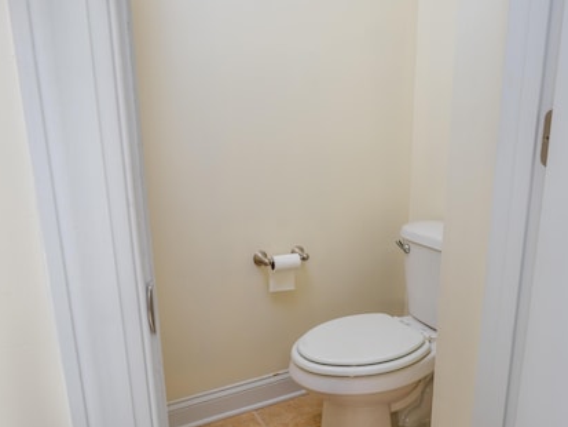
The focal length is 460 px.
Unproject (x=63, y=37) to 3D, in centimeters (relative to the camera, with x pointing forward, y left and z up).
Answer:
(48, 21, 17)

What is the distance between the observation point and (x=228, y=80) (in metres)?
1.69

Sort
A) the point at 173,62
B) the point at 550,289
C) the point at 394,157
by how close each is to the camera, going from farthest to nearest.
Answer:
1. the point at 394,157
2. the point at 173,62
3. the point at 550,289

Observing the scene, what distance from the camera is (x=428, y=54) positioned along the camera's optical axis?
6.24ft

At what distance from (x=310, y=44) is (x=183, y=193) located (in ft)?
2.40

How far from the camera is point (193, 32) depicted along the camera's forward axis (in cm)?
161

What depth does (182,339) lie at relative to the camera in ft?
5.75

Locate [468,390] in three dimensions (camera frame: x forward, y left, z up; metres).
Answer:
(1.03, -0.43, -0.41)

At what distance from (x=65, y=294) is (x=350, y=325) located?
50.2 inches

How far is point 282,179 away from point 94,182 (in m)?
1.33

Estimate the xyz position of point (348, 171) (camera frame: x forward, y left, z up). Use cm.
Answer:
(193, -27, 17)

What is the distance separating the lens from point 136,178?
56cm

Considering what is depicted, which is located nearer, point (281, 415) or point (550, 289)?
point (550, 289)

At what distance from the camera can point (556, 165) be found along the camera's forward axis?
722 millimetres

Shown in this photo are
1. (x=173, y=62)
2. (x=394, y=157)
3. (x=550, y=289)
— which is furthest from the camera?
(x=394, y=157)

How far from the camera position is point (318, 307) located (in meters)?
1.98

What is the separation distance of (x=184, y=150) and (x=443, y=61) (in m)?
1.06

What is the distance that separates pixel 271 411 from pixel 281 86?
1.31 meters

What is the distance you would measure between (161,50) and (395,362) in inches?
49.6

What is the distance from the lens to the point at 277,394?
196 cm

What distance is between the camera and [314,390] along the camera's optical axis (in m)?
1.44

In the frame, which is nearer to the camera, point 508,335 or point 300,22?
point 508,335
